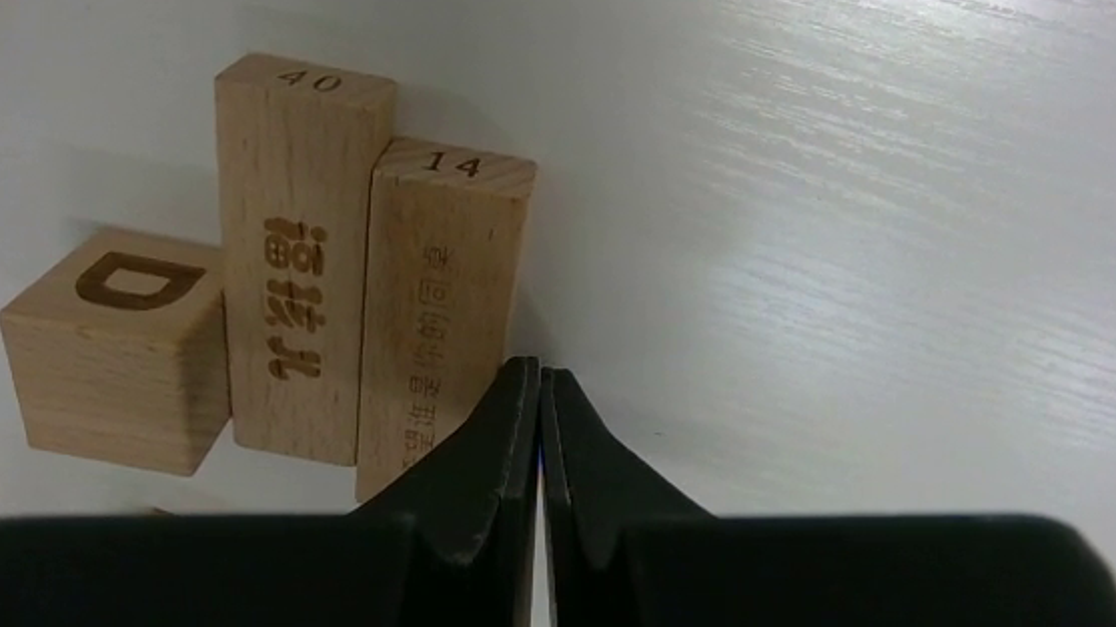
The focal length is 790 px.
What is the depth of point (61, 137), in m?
0.137
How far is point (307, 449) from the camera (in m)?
0.146
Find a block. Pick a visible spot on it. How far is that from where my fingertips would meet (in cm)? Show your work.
Where the fingertips would meet: pixel (532, 383), depth ≈ 14.9 cm
Block: pixel (303, 129), depth ≈ 11.7 cm
Forward = object depth − fingertip depth = 11.7 − 14.9 = -3.2 cm
Right of the fingertips ≈ -3.4 cm
Down from the fingertips ≈ -4.2 cm
Straight-line distance = √(forward² + right² + down²) = √((-3.2)² + (-3.4)² + (-4.2)²) = 6.3 cm
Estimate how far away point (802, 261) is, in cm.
13.8
